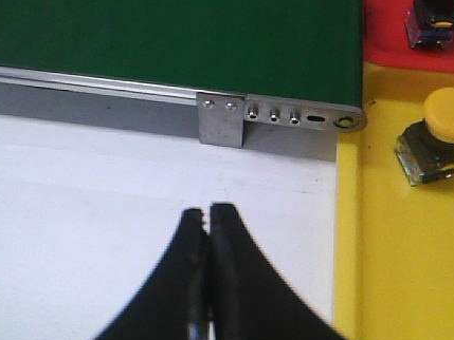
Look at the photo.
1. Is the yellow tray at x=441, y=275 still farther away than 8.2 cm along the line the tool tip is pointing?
Yes
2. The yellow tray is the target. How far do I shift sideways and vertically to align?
Right by 15.1 cm and down by 15.4 cm
